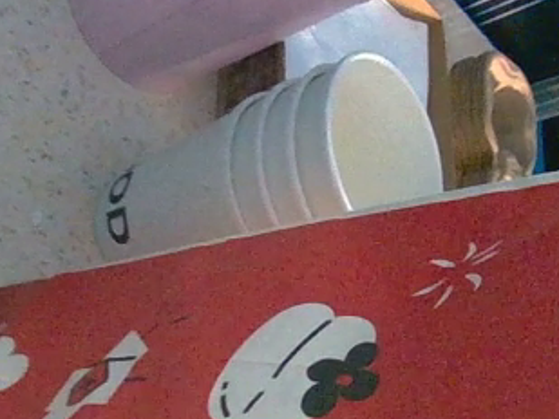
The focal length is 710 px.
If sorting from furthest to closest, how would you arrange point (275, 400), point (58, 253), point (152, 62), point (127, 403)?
point (152, 62)
point (58, 253)
point (127, 403)
point (275, 400)

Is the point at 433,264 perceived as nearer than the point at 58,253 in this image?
Yes

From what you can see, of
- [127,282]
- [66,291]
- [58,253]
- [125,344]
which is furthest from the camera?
[58,253]

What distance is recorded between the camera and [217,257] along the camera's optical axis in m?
0.214

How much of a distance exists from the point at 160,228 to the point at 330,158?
10.4 centimetres

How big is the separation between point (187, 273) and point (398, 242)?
0.073 m

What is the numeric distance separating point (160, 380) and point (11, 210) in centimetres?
18.4

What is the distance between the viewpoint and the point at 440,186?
0.322m

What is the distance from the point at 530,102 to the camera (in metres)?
0.697

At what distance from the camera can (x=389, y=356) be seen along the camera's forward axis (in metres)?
0.143

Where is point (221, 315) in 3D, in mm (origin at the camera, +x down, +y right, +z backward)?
(29, -16, -188)

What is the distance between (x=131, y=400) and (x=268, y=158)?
125mm

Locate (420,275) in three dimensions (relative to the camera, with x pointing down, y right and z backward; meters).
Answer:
(0.015, 0.031, -0.159)

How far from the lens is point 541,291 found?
133 mm

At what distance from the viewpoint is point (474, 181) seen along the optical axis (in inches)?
24.26

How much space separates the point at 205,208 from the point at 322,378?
0.529 feet

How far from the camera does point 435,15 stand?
2.034ft

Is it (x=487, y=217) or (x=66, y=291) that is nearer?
(x=487, y=217)

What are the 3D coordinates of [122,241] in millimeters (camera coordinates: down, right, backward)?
(16, -79, -349)

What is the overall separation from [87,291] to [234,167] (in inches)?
3.16

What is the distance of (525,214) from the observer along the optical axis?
0.509ft

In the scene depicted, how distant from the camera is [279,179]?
0.899ft

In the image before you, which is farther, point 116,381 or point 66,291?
point 66,291
